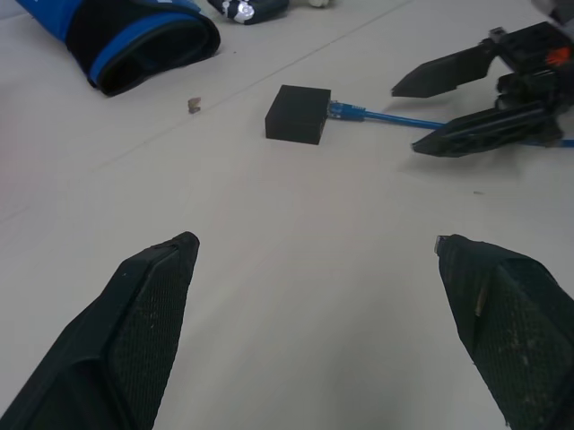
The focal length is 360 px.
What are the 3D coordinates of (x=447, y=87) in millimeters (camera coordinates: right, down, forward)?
(129, -105, 282)

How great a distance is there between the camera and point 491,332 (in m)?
0.073

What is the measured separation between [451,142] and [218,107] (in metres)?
0.187

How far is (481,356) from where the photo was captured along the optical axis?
0.077 m

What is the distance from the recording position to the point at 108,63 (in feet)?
0.999

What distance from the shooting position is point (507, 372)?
0.225ft

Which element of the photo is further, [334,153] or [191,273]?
[334,153]

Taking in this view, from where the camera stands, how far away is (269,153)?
0.854 ft

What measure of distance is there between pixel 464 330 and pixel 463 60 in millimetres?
251

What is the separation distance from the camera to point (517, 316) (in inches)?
2.58

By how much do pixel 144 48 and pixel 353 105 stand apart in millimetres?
218

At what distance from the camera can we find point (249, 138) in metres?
0.273

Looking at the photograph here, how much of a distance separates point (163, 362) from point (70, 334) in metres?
0.023

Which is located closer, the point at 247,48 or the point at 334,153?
the point at 334,153

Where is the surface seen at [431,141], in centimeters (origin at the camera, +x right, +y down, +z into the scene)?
(9.6, -5.0, 23.3)

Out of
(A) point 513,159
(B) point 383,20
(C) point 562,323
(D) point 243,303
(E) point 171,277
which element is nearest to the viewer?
(C) point 562,323

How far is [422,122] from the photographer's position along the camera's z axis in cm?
27.6

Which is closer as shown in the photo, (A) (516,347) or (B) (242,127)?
(A) (516,347)

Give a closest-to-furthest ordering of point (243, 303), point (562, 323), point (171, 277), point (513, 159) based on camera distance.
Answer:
point (562, 323) → point (171, 277) → point (243, 303) → point (513, 159)

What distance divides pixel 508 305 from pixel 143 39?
34.0 centimetres

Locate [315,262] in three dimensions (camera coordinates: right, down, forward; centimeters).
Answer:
(1.5, 2.5, 19.1)

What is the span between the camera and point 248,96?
12.33 inches
